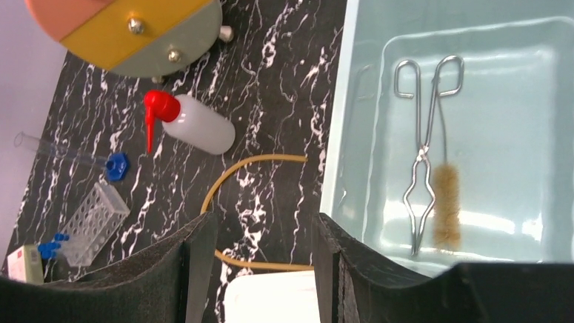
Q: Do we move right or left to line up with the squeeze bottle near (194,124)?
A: left
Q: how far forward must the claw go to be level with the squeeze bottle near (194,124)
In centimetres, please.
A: 24.4
